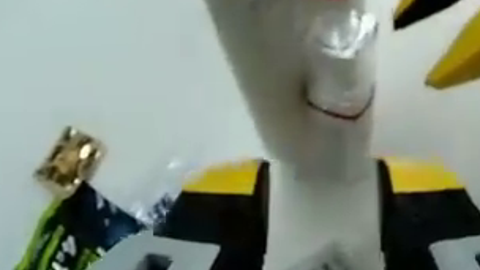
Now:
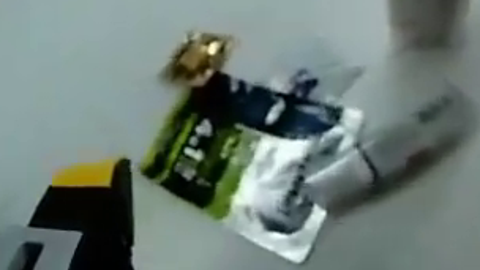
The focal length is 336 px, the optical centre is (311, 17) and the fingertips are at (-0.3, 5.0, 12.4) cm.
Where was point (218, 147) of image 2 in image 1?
[81, 269]
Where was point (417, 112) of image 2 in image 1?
out of view
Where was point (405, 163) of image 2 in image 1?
out of view
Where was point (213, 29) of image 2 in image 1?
[88, 129]
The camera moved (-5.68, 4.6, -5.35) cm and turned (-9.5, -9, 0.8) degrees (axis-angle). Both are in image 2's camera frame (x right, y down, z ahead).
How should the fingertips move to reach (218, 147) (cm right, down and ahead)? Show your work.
Match in image 1: (81, 269)
Lens distortion: too large to triangulate
Depth ~ 23.8 cm
Right of the camera ~ -7.2 cm
Down from the camera ~ 10.0 cm
Offset = (right, down, depth) - fingertips = (-7.2, 10.0, 23.8) - (-0.3, 5.0, 12.4) = (-6.9, 5.0, 11.4) cm
Between the fingers? no
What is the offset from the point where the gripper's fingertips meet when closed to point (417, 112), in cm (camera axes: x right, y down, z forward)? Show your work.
Match in image 1: out of view, so can't triangulate
Depth ~ 20.2 cm
Right of the camera ~ 6.8 cm
Down from the camera ~ 6.1 cm
Offset = (right, down, depth) - fingertips = (6.8, 6.1, 20.2) - (-0.3, 5.0, 12.4) = (7.1, 1.1, 7.8) cm
Between the fingers? no
